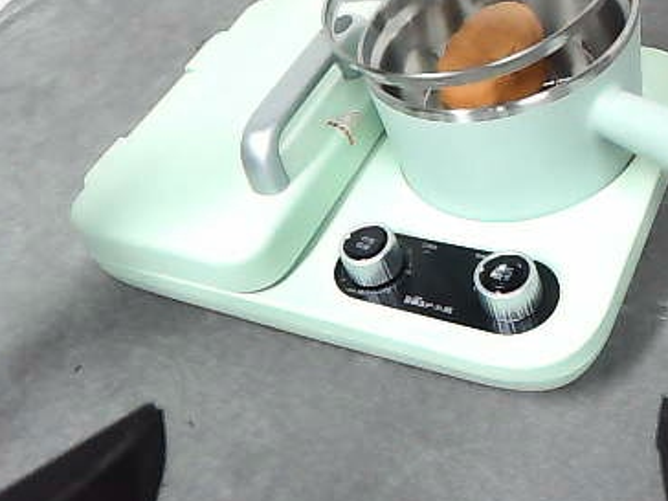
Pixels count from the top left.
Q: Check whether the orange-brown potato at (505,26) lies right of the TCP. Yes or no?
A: yes
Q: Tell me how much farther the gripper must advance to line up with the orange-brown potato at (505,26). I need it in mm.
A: 356 mm
